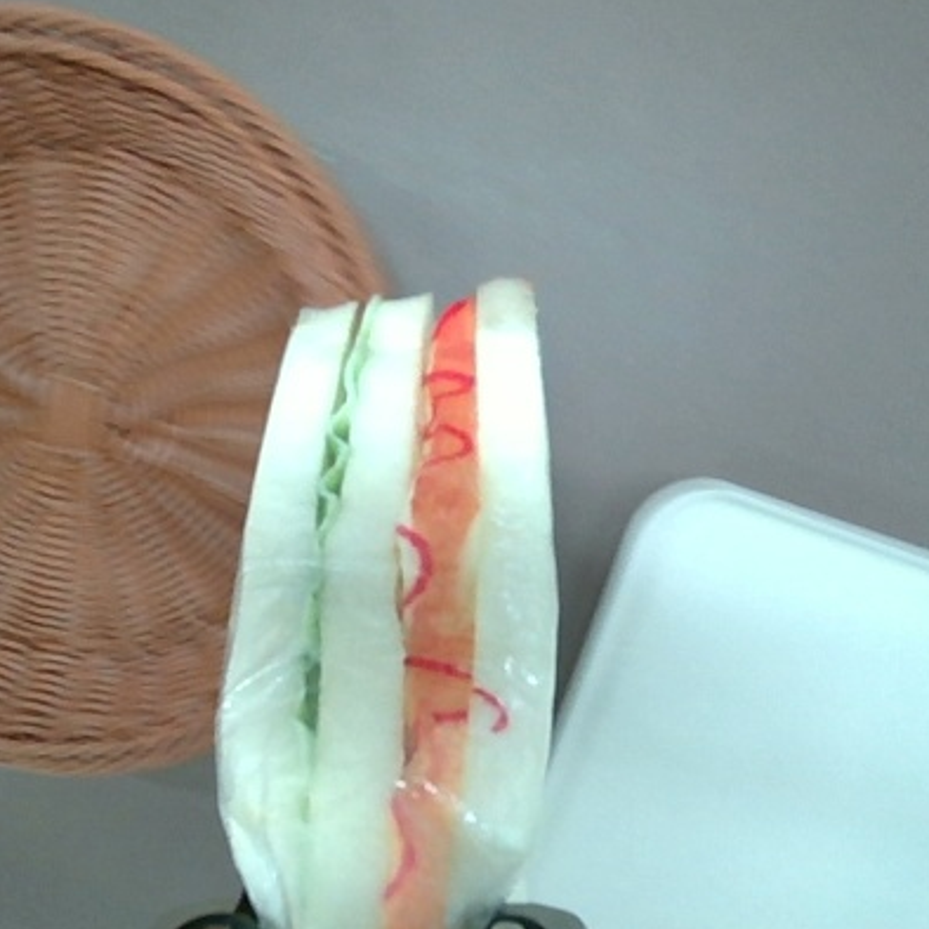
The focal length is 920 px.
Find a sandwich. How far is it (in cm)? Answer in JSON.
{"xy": [397, 701], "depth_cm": 12.7}
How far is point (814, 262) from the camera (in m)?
0.381
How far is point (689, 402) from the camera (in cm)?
39.4
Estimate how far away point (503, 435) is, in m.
0.144
